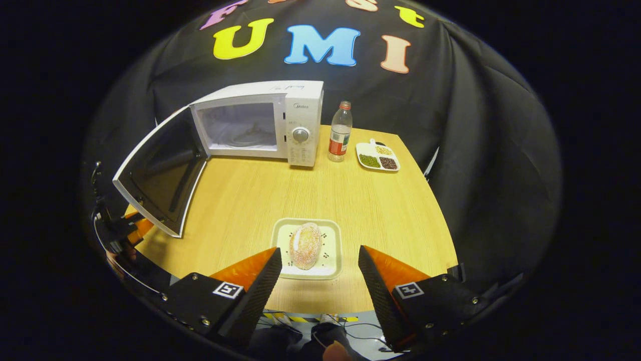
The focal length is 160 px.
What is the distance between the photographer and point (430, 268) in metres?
0.270

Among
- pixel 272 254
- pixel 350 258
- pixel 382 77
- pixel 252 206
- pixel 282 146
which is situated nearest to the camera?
pixel 272 254

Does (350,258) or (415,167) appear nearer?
(350,258)

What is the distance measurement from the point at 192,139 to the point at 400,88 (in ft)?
3.022

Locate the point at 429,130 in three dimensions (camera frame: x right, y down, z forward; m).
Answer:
(0.623, -0.355, 0.730)

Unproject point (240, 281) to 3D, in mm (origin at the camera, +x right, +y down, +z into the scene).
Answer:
(-53, 72, 78)

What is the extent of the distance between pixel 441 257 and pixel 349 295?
10.33 inches

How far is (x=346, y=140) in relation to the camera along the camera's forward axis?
46.8cm

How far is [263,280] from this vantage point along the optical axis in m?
0.087

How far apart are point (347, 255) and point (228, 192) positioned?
0.357 meters

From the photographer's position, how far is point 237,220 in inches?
13.41

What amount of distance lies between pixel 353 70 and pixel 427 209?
2.377ft

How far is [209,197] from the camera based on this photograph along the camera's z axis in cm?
37.6

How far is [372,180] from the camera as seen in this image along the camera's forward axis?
0.477m

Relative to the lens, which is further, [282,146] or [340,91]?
[340,91]

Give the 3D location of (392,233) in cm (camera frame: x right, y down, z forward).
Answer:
(17.1, 13.6, 34.6)

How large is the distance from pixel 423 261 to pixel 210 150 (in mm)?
747

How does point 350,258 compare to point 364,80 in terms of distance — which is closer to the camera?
point 350,258

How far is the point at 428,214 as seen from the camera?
389mm

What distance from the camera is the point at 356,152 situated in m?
0.579

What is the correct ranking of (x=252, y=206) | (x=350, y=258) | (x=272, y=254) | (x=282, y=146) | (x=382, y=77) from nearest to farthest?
(x=272, y=254)
(x=350, y=258)
(x=252, y=206)
(x=282, y=146)
(x=382, y=77)

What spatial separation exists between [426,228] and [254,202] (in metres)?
0.467

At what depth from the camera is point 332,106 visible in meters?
0.706
